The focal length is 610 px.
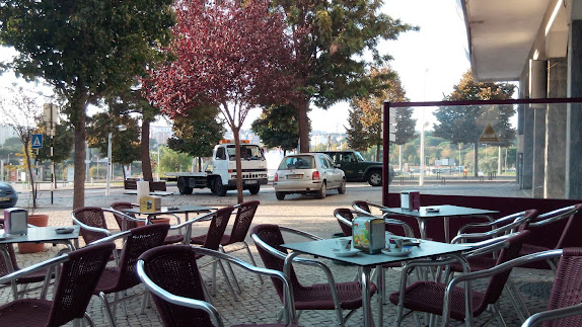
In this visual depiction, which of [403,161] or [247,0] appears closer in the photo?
[403,161]

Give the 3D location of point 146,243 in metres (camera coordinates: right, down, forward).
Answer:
(-1.07, 0.59, 4.53)

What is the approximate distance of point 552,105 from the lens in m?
7.53

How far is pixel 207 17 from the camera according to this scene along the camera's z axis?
18300mm

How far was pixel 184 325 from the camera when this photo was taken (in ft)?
10.2

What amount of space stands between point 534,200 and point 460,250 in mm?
4236

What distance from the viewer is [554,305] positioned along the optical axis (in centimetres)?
315

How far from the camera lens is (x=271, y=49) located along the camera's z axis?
60.8 ft

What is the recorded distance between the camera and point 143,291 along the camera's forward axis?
6125 millimetres

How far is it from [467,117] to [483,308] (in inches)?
188

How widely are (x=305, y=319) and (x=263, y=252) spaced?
155 centimetres

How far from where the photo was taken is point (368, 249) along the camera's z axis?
12.1ft

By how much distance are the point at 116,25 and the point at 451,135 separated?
648cm

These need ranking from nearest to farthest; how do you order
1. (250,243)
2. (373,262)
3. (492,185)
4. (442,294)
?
(373,262)
(442,294)
(492,185)
(250,243)

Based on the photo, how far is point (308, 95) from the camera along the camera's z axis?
25.8 metres

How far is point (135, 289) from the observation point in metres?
6.56

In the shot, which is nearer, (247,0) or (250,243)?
(250,243)

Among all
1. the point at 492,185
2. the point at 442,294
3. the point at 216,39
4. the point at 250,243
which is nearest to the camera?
the point at 442,294

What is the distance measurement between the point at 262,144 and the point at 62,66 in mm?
33430

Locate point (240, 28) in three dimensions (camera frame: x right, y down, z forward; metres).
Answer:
(-1.49, -4.00, 18.05)

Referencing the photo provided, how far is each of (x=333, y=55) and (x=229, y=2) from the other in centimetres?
855

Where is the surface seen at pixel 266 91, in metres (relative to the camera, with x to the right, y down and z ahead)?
(-0.76, -2.22, 18.76)
